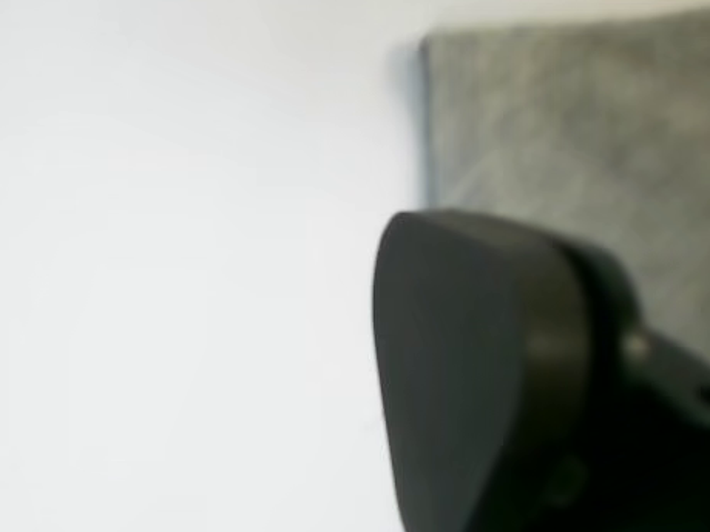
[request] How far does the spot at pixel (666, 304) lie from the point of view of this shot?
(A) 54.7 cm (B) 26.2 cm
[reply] B
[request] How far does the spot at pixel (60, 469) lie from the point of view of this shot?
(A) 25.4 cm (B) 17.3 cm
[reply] A
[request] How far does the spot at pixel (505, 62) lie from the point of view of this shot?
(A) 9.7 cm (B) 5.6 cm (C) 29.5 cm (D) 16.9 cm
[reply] C
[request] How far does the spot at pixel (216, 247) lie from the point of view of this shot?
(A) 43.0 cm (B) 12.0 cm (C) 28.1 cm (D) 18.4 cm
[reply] C
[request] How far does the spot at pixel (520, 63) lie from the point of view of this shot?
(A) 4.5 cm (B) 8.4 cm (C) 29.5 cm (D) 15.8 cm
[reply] C
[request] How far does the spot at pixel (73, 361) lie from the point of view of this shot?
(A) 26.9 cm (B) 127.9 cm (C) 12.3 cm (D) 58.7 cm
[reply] A
